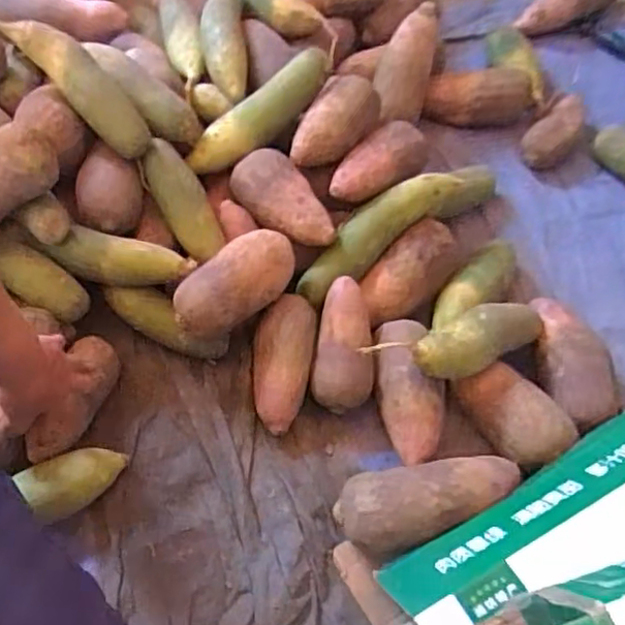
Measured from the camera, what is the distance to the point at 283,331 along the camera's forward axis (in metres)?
0.724

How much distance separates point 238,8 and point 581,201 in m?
0.519

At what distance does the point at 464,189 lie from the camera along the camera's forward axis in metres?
0.838

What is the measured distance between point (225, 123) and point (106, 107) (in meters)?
0.141

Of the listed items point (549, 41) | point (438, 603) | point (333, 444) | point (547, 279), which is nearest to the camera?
point (438, 603)

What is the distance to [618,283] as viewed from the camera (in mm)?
918

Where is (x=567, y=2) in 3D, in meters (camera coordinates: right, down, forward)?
(0.347, -0.438, 1.072)

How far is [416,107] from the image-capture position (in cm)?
96.9

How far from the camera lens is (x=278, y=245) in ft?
2.379

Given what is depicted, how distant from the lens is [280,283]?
72.4 centimetres

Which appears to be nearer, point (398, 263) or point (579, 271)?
point (398, 263)

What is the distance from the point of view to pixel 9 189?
62.8 centimetres

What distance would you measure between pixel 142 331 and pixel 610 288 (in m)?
0.597

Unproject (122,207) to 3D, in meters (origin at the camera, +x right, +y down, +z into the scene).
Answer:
(-0.225, -0.119, 0.724)

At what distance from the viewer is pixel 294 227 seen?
761 millimetres

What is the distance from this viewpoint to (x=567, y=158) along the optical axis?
961mm

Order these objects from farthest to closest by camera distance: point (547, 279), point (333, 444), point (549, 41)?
point (549, 41)
point (547, 279)
point (333, 444)

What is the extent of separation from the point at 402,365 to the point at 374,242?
152 mm

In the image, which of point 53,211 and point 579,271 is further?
point 579,271

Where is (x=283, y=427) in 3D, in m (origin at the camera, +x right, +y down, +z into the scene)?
(-0.039, 0.133, 0.720)

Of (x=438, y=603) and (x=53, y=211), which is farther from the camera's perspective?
(x=53, y=211)

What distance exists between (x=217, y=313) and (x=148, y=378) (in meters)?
0.139

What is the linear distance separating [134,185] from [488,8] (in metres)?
0.654
